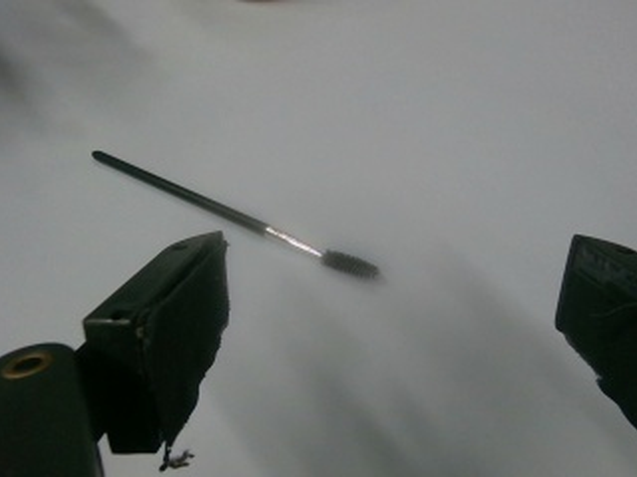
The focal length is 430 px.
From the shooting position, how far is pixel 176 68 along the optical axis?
0.29 m

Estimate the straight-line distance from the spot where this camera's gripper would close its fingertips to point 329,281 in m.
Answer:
0.08

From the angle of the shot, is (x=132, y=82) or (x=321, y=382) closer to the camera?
(x=321, y=382)

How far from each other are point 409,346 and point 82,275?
150mm

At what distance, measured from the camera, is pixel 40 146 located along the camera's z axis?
0.26m

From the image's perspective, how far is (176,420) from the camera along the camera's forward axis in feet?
0.24

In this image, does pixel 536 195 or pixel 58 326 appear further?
pixel 536 195

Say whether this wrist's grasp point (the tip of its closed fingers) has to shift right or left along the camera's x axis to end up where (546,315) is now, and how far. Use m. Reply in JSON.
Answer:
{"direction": "right", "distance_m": 0.079}

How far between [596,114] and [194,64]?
10.05 inches

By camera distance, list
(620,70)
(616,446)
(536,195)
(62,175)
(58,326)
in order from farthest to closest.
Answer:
(620,70) → (62,175) → (536,195) → (58,326) → (616,446)

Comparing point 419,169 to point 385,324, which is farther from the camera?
point 419,169

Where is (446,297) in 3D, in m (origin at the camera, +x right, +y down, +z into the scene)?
(0.056, 0.025, 0.184)

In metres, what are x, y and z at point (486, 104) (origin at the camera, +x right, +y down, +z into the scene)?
(0.102, -0.081, 0.254)

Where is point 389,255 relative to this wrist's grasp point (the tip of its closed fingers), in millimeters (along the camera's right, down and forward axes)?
(16, 1, 87)

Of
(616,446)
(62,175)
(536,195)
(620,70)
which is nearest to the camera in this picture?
(616,446)

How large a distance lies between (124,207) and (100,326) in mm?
177

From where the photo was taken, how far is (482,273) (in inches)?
7.45

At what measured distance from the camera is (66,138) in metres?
0.26

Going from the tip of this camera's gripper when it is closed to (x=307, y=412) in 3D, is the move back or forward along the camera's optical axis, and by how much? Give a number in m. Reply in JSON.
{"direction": "forward", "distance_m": 0.051}

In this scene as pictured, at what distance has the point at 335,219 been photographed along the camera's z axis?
21.2 centimetres

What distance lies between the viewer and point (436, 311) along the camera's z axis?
181mm

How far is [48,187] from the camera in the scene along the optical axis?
0.778 feet

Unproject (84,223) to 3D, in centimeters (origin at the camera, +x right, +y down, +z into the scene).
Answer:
(-11.5, -0.7, 22.1)

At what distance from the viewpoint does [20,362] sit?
2.55 inches

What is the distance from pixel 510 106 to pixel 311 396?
0.20 metres

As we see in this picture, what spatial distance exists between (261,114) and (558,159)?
0.17 m

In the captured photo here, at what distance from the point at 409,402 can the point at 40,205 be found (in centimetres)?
20.4
